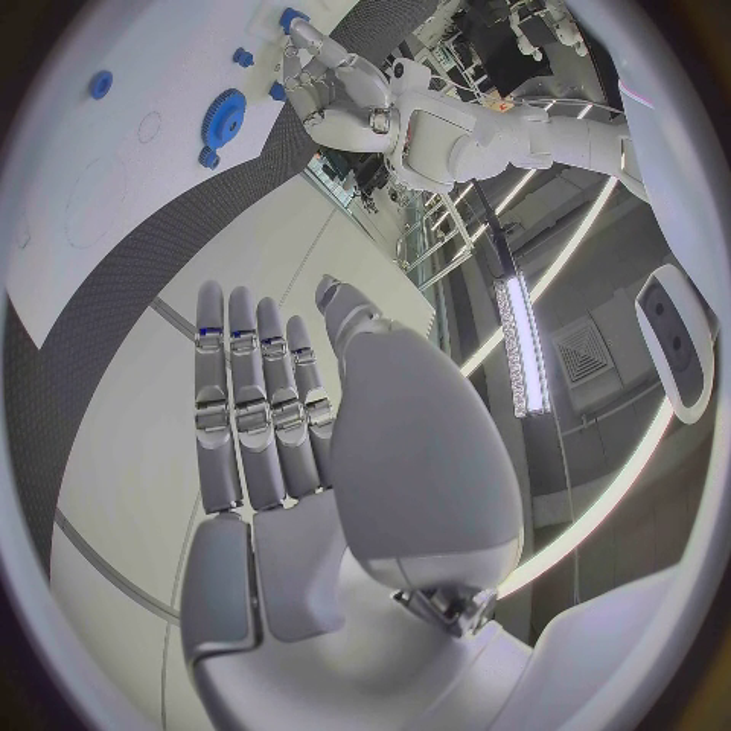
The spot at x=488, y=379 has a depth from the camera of 2232 mm.
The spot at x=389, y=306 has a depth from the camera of 1435 mm.
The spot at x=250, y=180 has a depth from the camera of 306 mm.
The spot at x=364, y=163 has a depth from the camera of 1477 mm.
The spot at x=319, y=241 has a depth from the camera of 1239 mm.
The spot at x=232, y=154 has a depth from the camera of 199 mm.
